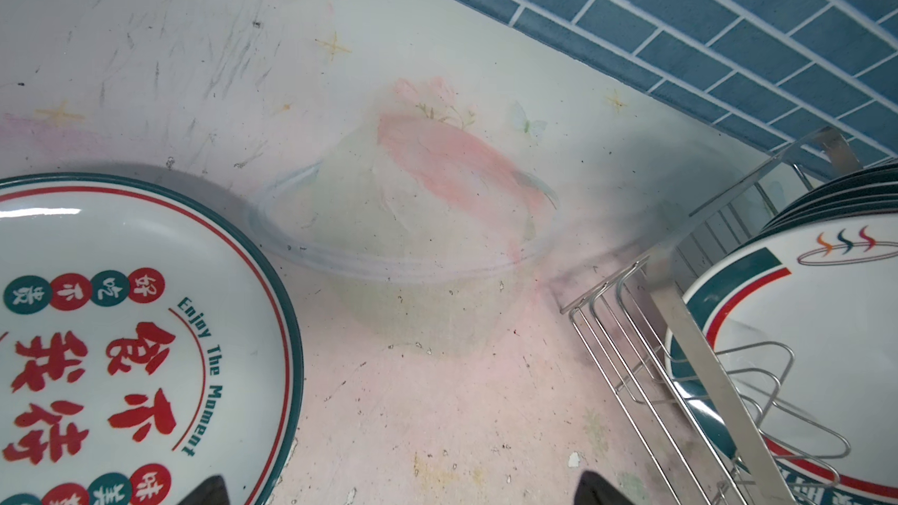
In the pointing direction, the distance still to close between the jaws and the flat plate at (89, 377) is 3in.
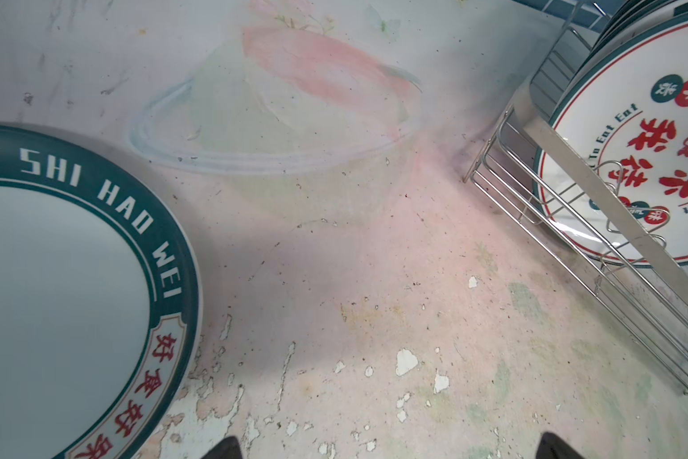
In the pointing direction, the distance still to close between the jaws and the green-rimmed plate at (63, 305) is 4in.
